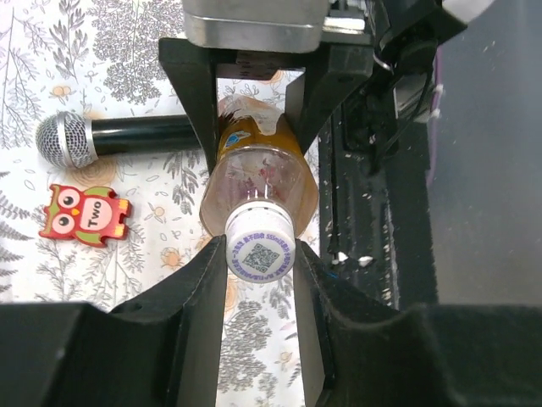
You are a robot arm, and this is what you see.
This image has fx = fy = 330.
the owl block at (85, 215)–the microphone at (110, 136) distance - 0.075 m.
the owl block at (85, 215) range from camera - 0.295 m.
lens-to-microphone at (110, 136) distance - 0.295 m.
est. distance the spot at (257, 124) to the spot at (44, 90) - 0.269 m.
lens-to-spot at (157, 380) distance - 0.060 m.
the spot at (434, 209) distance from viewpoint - 0.399 m.
